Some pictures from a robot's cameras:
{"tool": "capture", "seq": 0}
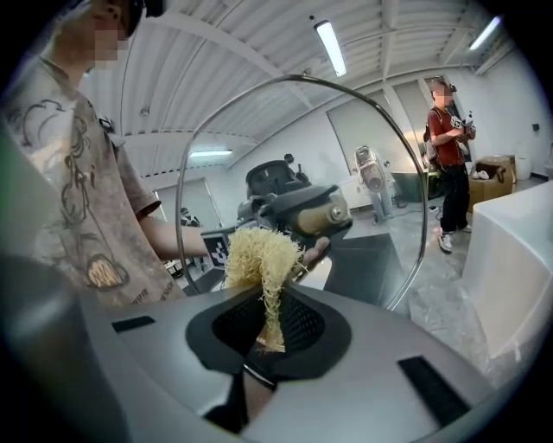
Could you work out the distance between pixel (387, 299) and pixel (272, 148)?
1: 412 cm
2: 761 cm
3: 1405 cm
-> 1
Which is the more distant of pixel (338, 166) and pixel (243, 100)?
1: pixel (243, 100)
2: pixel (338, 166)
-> 2
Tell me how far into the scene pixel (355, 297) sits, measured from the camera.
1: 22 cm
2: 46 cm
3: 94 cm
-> 1
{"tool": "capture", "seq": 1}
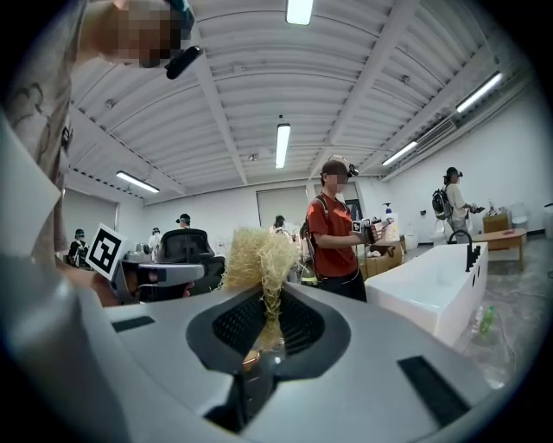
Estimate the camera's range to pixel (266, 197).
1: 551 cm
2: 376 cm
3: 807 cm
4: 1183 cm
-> 2
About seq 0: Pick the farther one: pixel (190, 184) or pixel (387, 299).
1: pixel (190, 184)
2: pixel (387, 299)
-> 1
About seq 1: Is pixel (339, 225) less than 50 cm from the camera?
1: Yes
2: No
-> 2
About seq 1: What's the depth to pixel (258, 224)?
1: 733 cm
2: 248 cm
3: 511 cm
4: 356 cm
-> 4
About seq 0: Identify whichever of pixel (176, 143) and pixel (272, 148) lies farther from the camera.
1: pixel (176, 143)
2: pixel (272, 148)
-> 2
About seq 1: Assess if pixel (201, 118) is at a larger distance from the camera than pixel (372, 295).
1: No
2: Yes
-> 2
